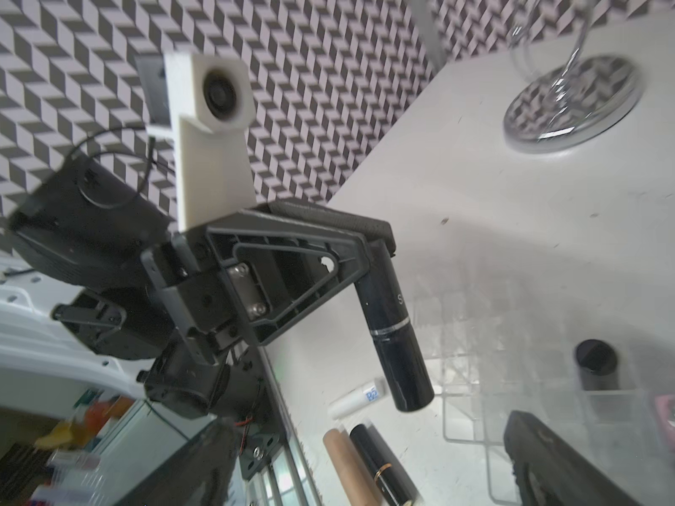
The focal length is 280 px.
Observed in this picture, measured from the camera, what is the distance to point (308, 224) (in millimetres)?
130

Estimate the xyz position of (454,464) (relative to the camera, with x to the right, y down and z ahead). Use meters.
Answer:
(0.096, 0.162, 0.219)

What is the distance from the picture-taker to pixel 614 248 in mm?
234

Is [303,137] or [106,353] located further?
[303,137]

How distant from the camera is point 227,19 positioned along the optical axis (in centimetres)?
49.6

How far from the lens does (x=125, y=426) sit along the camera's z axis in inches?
23.39

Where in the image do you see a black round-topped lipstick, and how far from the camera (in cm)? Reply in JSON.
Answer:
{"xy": [596, 363], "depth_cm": 15.0}

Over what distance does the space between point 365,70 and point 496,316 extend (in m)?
0.562

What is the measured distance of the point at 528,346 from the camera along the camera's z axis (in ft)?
0.765

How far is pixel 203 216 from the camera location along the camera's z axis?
0.150m

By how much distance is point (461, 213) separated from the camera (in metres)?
0.366

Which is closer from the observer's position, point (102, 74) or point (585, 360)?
point (585, 360)

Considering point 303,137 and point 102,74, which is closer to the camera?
point 102,74

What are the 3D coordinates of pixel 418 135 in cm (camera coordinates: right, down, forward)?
(15.9, -21.1, 54.7)

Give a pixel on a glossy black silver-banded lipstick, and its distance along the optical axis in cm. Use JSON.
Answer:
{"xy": [394, 333], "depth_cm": 12.0}

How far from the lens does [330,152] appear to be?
0.649 m

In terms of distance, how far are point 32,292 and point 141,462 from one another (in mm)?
401

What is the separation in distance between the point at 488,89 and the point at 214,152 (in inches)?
20.51

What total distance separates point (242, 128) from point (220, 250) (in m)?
0.063
